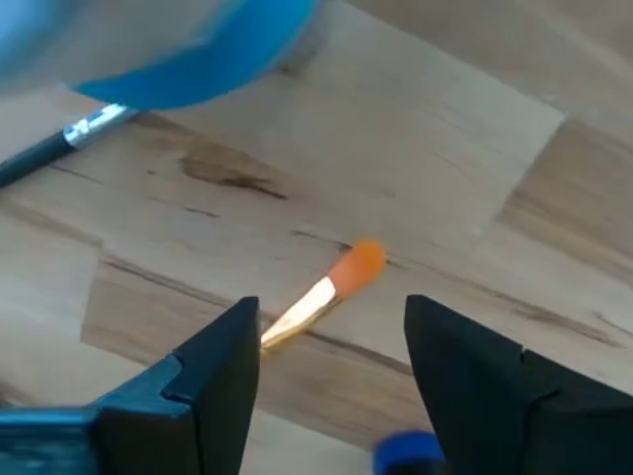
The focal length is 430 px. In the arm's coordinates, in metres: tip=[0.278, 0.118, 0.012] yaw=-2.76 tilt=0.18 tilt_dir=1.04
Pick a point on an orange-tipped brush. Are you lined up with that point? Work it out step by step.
Orange-tipped brush: pixel (358, 269)
Spot straight below the gripper: (345, 266)
Error right in the image ≈ 0.004 m
Error up in the image ≈ -0.001 m
Image right, in the arm's axes = (cos(yaw), sin(yaw)) = (cos(-2.76), sin(-2.76)) = (-0.928, -0.372)
Image up, in the arm's axes = (-sin(yaw), cos(yaw)) = (0.372, -0.928)
Move = error right × image right + error up × image up = 0.004 × (-0.928, -0.372) + (-0.001) × (0.372, -0.928) = (-0.004, -0.001) m
New position = tip + move = (0.278, 0.118) + (-0.004, -0.001) = (0.274, 0.117) m
Distance to move = √((-0.004)² + (-0.001)²) = 0.004 m
Lined up (within 0.02 m)? 0.004 < 0.02, so yes
